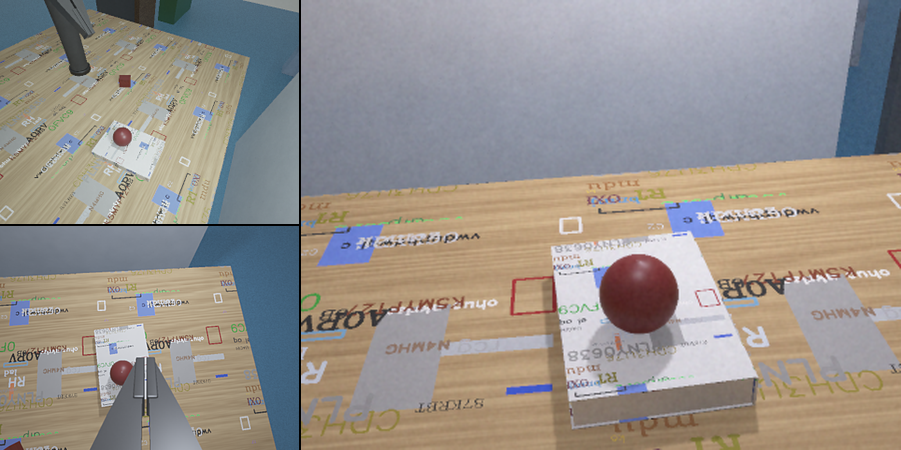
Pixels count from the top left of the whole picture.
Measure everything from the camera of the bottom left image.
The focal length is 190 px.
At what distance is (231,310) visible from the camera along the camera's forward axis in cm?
56.0

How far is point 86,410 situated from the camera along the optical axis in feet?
1.52

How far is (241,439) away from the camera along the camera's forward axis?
19.00 inches

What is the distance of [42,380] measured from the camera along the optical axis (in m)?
0.47

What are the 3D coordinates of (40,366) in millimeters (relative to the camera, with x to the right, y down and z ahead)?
(-271, 70, 478)

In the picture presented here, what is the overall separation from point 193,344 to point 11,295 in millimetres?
514

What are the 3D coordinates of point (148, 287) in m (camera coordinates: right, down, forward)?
(-0.004, -0.148, 0.553)

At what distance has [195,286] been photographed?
1.864 feet

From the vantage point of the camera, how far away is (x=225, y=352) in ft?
1.74

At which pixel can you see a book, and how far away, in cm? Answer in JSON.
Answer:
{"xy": [115, 351], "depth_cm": 47.6}

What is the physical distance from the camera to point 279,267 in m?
1.48

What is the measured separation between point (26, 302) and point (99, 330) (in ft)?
0.72

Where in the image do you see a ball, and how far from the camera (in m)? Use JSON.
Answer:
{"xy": [120, 371], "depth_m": 0.411}

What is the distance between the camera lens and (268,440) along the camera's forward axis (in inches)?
19.20
